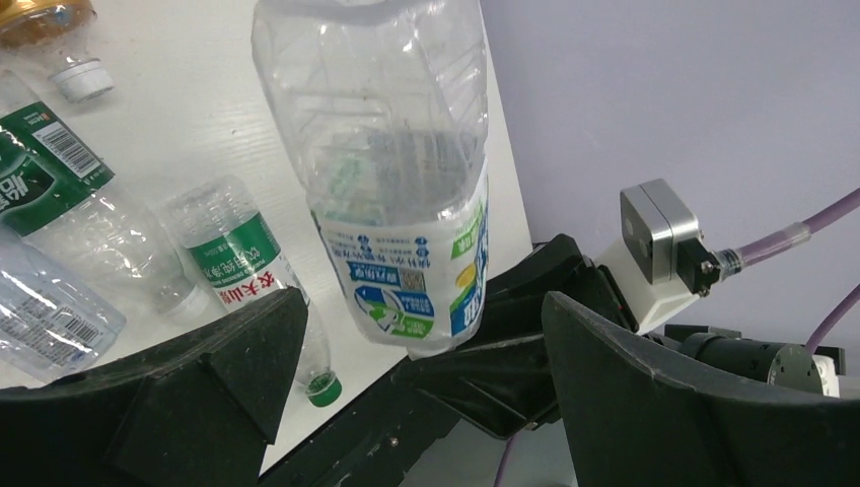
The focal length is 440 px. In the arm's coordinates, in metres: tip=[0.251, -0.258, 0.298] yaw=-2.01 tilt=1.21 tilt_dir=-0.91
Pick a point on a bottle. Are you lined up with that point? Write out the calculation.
Bottle: at (371, 65)
Spot straight below the gripper: (338, 295)
Error right in the image ≈ -0.031 m (measured parallel to the ground, though from here the point appears right of the landing spot)
Error up in the image ≈ 0.067 m
Image right, in the arm's axes = (cos(yaw), sin(yaw)) = (cos(-2.01), sin(-2.01)) = (-0.425, -0.905)
Image up, in the arm's axes = (-sin(yaw), cos(yaw)) = (0.905, -0.425)
Move = error right * image right + error up * image up = -0.031 * (-0.425, -0.905) + 0.067 * (0.905, -0.425) = (0.074, 0.000) m
Goal = tip + move = (0.251, -0.258) + (0.074, 0.000) = (0.325, -0.258) m
Distance to move = sqrt(0.074^2 + 0.000^2) = 0.074 m
Lined up (within 0.02 m)? 0.074 >= 0.02, so no
